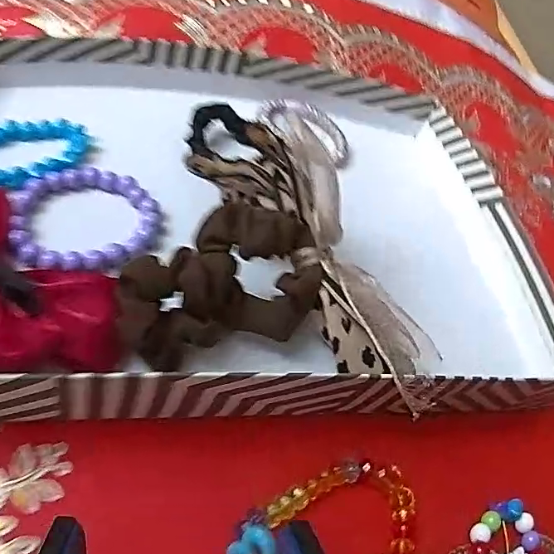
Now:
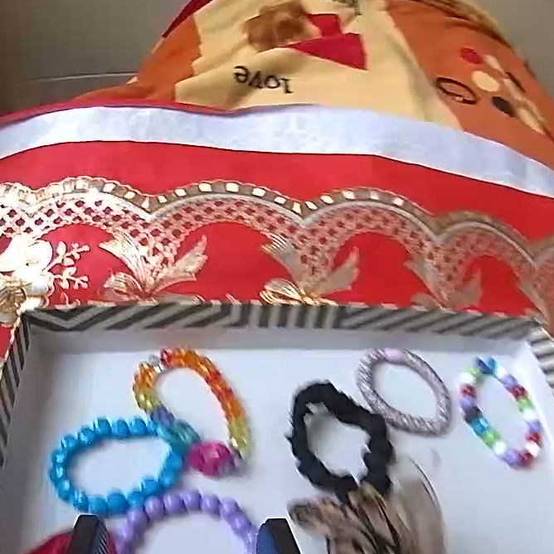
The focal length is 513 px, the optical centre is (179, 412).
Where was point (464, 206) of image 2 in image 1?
[373, 23]
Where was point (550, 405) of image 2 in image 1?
[450, 171]
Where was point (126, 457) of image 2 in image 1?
[31, 149]
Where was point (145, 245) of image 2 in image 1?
[66, 20]
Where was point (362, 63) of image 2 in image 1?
out of view
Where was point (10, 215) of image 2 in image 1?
out of view
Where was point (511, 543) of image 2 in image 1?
[414, 262]
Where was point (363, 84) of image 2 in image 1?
out of view
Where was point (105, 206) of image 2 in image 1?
out of view
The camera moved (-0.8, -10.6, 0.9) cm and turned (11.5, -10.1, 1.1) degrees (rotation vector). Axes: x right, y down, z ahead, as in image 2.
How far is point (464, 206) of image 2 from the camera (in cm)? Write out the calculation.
In image 1: (373, 23)
Lens distortion: too large to triangulate
Estimated depth ≈ 34.9 cm
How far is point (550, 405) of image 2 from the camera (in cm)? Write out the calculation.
In image 1: (450, 171)
Lens distortion: too large to triangulate
Estimated depth ≈ 26.6 cm
